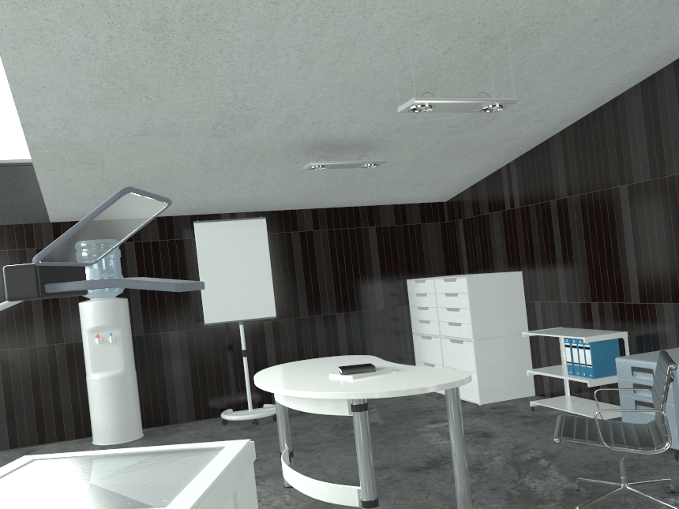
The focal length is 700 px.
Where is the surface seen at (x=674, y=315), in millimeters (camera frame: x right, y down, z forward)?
(2316, 420, 4780)

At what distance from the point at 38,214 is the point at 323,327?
289cm

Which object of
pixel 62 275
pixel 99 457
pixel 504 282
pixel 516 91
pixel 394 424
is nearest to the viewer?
pixel 62 275

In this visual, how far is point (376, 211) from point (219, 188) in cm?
198

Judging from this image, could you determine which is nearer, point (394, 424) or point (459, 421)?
point (459, 421)

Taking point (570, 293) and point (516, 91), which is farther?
point (570, 293)

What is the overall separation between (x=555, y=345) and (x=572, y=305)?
458mm

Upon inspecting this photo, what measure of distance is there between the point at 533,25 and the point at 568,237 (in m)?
2.37

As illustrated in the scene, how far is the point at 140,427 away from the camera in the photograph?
6.23 meters

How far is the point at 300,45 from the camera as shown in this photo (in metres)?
3.75

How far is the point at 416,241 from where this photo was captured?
24.9 feet

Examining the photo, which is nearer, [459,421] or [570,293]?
[459,421]

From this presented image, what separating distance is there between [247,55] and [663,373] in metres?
2.65

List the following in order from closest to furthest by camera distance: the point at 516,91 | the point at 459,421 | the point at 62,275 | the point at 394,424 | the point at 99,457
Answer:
1. the point at 62,275
2. the point at 99,457
3. the point at 459,421
4. the point at 516,91
5. the point at 394,424

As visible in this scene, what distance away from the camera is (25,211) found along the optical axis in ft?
20.8

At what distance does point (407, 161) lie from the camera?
605cm

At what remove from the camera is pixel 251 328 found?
6938 mm

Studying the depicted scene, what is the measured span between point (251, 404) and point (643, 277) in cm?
358

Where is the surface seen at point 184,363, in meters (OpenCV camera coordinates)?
(-1.48, 1.04, 6.71)

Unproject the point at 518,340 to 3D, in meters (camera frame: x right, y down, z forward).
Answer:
(1.65, 0.79, 6.40)

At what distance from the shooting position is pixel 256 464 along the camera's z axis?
4949mm

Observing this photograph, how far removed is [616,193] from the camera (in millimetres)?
5225

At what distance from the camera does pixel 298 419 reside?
6.38m
